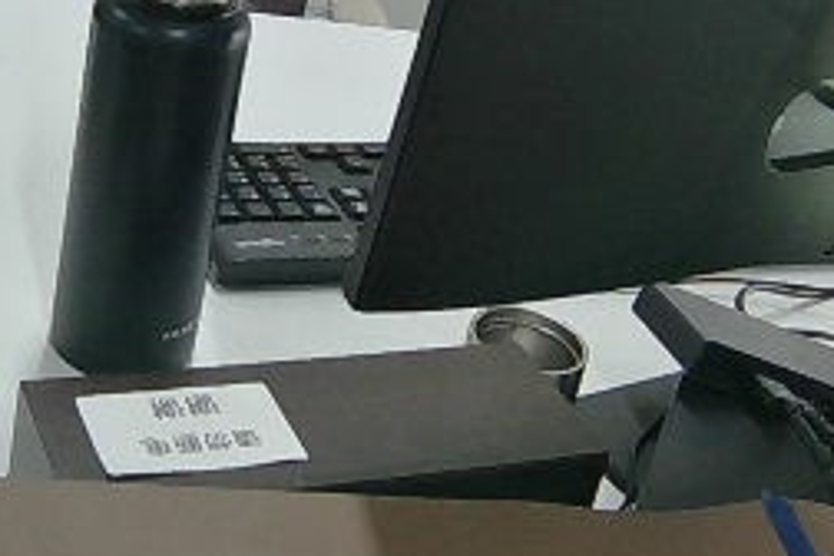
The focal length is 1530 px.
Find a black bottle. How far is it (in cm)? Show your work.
Pixel: (170, 21)
Edge pixels: (77, 122), (225, 144)
Size in the image = sqrt((225 - 77)^2 + (144 - 122)^2) = 150 px
True size ≈ 6.6 cm
Depth = focal length * true size / size in the image = 1530 * 6.6 / 150 = 67.3 cm
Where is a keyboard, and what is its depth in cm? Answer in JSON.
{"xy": [289, 196], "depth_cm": 87.5}
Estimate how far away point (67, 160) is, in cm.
90.9
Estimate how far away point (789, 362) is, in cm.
73.5
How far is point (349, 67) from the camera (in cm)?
110.5
